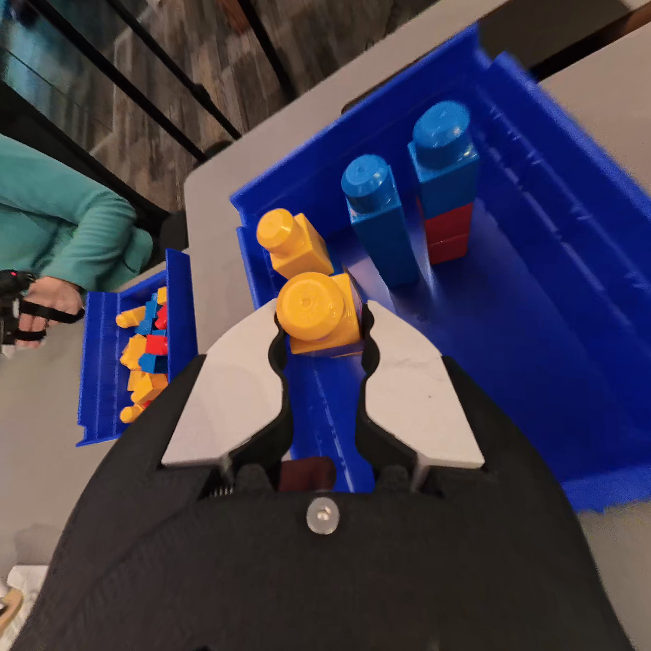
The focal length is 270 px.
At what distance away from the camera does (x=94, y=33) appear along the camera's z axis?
3005 mm

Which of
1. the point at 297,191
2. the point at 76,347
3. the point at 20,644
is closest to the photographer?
the point at 20,644

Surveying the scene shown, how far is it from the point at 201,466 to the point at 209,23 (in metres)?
3.247

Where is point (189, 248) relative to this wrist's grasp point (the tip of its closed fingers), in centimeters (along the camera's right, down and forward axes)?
(-20.2, -10.5, 26.5)

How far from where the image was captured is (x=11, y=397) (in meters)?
0.745

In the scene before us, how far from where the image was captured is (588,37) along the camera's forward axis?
248 millimetres

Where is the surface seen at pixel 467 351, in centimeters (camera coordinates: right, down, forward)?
(12.1, 2.2, 23.3)

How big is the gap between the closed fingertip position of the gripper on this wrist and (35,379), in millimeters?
969

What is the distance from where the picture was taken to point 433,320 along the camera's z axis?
24.8 centimetres

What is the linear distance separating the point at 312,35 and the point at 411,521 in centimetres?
233.3

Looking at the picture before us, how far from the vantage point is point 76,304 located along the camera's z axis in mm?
589

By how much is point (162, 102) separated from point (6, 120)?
6.827 feet

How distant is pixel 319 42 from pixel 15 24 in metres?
5.321

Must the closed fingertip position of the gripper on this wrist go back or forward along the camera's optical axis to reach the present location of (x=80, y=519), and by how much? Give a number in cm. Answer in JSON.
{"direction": "back", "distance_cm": 9.1}

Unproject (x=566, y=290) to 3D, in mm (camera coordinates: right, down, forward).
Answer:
(171, -25, 194)

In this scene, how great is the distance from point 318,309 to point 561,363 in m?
0.210

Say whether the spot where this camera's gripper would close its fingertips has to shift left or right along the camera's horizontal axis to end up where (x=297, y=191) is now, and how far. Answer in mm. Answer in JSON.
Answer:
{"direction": "left", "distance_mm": 25}

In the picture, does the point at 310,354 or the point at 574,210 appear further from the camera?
the point at 574,210

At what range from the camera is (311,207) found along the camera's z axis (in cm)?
26.9

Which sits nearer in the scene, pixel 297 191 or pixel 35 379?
pixel 297 191

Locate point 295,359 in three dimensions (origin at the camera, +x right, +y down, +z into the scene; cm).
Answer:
(-2.4, 2.7, 21.5)

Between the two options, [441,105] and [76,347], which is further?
[76,347]

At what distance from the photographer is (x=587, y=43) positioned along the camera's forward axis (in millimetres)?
252

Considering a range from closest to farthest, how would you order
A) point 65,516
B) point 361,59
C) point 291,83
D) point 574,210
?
1. point 574,210
2. point 361,59
3. point 65,516
4. point 291,83

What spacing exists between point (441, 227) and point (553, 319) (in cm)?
11.4

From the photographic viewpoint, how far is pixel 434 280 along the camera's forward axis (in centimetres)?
25.6

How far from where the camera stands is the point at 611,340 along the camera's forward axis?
17.2 centimetres
